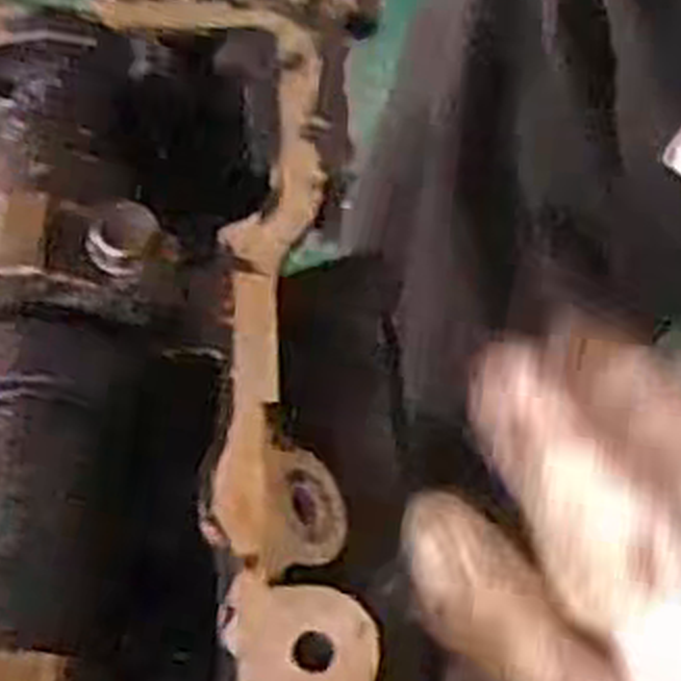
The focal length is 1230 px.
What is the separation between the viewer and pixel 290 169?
232 millimetres

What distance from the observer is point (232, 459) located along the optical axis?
20.0 cm

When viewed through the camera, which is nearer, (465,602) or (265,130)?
(465,602)

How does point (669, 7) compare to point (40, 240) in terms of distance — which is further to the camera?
point (669, 7)

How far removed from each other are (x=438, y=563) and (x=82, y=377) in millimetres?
66

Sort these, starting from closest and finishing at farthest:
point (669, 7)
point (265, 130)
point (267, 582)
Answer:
point (267, 582) < point (265, 130) < point (669, 7)

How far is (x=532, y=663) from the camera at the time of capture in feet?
0.664

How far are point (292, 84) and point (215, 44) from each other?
0.020 m

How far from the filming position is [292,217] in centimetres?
22.6

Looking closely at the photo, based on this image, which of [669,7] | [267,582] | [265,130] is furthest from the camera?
[669,7]

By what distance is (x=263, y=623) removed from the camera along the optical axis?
7.38 inches

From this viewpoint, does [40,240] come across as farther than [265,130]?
No

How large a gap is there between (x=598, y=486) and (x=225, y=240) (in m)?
0.078

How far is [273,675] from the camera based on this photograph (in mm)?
184

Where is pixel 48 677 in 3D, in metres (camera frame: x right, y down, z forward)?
(-0.039, 0.045, 0.167)

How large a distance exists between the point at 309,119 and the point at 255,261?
35mm

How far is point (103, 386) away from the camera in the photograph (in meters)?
0.201

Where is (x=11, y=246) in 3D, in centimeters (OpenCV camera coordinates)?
(-5.1, -1.5, 19.1)

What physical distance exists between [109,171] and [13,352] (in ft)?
0.167

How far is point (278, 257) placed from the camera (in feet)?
0.732

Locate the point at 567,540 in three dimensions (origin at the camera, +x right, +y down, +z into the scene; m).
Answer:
(0.038, 0.033, 0.208)

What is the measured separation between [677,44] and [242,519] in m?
0.231

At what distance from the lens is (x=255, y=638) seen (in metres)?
0.186
